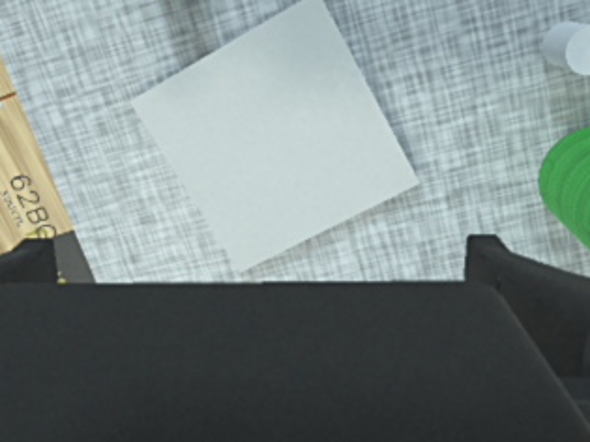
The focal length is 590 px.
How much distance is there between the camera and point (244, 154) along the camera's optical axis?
0.232 m

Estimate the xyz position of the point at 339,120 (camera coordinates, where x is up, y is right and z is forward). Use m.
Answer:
(0.039, 0.017, 0.225)

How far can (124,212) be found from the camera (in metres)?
0.254

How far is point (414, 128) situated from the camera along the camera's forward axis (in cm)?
23.4

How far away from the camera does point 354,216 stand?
0.249 m

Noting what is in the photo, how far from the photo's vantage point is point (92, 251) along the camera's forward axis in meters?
0.262

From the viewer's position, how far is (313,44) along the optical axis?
215 mm

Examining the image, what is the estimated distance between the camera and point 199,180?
0.779 feet

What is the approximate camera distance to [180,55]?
22.7cm

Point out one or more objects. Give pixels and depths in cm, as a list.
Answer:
- tile [278, 135]: 22.9 cm

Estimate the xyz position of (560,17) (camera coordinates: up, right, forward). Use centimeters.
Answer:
(7.6, 9.9, 21.5)
